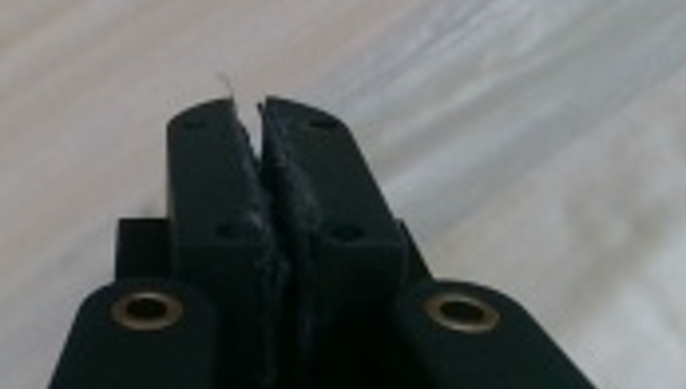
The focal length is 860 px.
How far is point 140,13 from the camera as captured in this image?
213mm

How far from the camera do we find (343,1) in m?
0.216

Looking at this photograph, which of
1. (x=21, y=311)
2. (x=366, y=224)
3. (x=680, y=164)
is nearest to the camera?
(x=366, y=224)

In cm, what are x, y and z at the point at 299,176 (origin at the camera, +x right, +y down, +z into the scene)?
(-0.5, -0.2, 9.0)

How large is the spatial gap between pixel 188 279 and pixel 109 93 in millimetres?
134

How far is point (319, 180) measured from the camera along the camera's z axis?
0.089 m

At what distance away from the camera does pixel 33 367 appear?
17.3cm

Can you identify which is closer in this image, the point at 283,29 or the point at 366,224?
the point at 366,224

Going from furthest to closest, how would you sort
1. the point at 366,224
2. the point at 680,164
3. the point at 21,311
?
the point at 680,164 > the point at 21,311 > the point at 366,224

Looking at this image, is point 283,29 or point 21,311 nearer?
point 21,311

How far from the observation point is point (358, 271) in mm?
80

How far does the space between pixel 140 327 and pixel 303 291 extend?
1.7 centimetres

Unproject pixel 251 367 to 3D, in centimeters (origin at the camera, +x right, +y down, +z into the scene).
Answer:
(-0.9, 1.6, 8.1)

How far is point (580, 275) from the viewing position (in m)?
0.186

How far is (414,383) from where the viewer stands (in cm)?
7.2

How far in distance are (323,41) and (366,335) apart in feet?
0.452

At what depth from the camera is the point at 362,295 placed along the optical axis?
0.266ft

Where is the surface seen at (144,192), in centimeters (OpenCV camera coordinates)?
(-4.5, 0.0, 19.1)

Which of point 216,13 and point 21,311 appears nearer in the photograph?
point 21,311

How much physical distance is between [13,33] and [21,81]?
16mm

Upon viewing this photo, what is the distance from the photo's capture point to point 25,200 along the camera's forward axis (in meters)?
0.189

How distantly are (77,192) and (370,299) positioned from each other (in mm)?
126
